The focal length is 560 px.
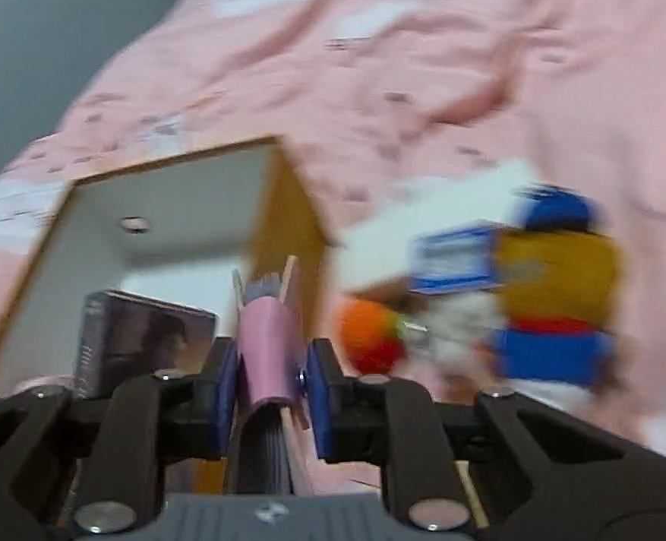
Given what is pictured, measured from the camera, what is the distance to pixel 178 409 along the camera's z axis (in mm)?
98

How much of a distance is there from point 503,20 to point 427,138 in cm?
16.4

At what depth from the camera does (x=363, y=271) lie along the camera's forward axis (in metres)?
0.424

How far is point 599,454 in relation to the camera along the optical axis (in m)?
0.073

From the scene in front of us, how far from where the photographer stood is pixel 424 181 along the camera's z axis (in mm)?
440

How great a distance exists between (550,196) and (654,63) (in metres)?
0.160

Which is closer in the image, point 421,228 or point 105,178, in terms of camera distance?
point 421,228

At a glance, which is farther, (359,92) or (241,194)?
(359,92)

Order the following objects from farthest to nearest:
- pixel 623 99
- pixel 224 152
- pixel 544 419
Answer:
pixel 224 152 > pixel 623 99 > pixel 544 419

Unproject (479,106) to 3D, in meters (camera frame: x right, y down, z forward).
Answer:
(0.137, -0.147, 0.498)

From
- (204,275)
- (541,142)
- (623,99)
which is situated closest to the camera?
(623,99)

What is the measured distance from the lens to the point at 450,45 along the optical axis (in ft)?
1.730

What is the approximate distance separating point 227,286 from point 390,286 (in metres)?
0.162

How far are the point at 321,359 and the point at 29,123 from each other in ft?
5.823

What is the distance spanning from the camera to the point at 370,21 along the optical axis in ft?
2.101

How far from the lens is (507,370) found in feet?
0.927

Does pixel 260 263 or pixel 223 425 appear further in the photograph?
pixel 260 263

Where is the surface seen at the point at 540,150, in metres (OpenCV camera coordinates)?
(0.149, -0.082, 0.380)

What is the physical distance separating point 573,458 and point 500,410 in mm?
16

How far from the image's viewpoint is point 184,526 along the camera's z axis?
5.4 centimetres

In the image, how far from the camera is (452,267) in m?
0.342

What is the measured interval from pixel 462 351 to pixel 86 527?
0.991 ft

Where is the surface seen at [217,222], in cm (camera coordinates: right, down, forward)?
(-10.4, -4.3, 50.7)
